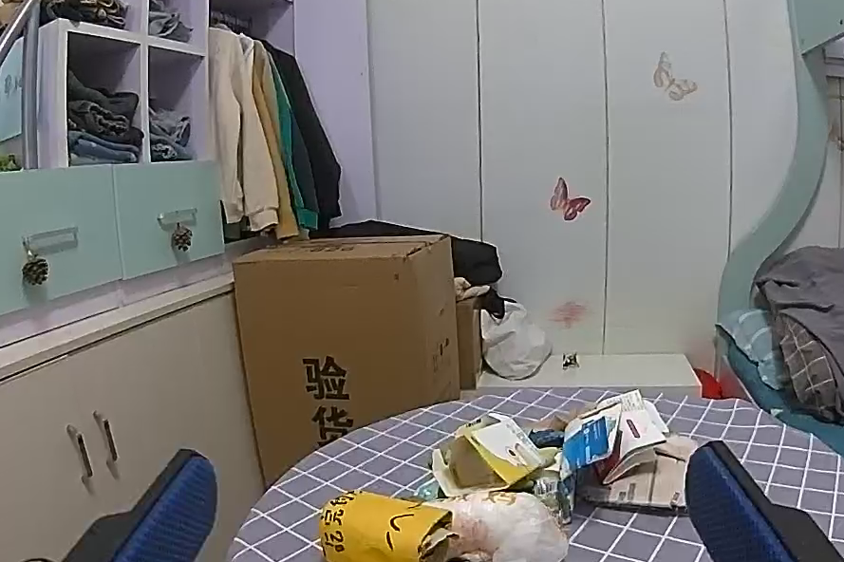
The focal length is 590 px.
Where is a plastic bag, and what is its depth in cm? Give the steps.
Position in the image: (519, 345)
Edge pixels: (483, 350), (544, 330)
Span in the image = √((544 − 483)² + (350 − 330)²) = 64 px
Actual span ≈ 19.5 cm
Distance = focal length × actual span / span in the image = 590 × 19.5 / 64 = 179.8 cm
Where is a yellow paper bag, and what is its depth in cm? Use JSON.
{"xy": [387, 541], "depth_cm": 35.3}
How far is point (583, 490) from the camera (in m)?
0.470
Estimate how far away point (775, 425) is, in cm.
55.9
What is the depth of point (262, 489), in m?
1.392
